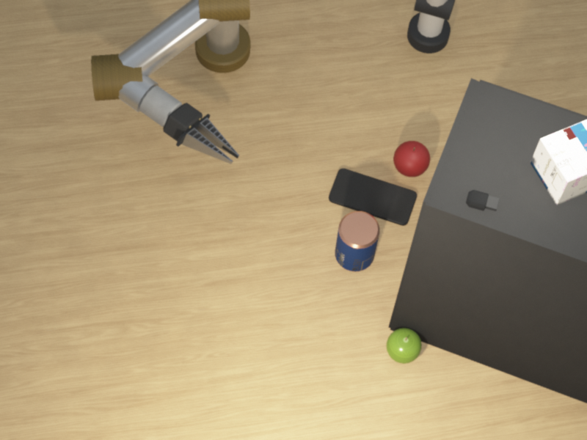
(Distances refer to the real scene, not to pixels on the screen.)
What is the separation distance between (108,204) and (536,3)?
3.212 feet

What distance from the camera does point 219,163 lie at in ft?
8.034

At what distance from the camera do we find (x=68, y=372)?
225.1cm

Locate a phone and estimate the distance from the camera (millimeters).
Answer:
(373,196), 2419 millimeters

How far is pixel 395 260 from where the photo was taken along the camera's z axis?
93.32 inches

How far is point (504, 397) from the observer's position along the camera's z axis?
2259 mm

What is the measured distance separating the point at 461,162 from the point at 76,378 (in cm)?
81.0

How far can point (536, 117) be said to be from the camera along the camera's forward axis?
193.4 cm

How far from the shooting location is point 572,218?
186.0 cm

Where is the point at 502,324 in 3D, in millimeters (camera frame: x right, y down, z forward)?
(346, 173, 2112)

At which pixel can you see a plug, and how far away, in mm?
(481,201), 1849 mm

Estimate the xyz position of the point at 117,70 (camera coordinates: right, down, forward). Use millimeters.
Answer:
(-322, -273, 2328)

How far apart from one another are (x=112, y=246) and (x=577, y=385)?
2.866ft

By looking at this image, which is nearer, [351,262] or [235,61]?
[351,262]

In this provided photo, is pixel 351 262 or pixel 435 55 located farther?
pixel 435 55

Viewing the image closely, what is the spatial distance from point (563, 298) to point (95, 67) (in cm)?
94.9

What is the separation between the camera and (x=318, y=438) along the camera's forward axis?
7.264 ft

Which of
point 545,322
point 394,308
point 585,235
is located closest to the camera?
point 585,235

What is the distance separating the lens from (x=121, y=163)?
96.09 inches
